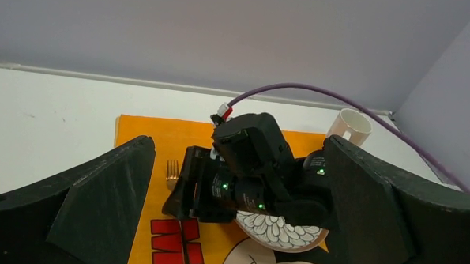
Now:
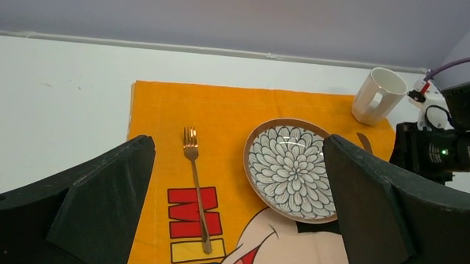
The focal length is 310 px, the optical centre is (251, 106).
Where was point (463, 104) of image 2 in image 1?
moved
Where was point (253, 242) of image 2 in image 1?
out of view
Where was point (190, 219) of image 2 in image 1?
[173, 250]
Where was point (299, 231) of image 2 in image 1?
[277, 261]
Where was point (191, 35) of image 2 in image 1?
[174, 73]
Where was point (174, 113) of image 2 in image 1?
[157, 146]
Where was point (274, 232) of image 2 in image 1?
[253, 262]
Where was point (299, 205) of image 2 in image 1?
[277, 236]
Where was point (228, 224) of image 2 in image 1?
[209, 255]
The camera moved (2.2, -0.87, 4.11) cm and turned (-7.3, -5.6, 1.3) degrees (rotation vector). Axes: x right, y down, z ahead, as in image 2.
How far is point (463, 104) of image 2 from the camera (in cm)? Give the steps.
In image 1: it moved, so can't triangulate
Depth ≈ 39.2 cm
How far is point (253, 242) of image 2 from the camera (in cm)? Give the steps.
In image 1: out of view, so can't triangulate
Depth ≈ 44.4 cm
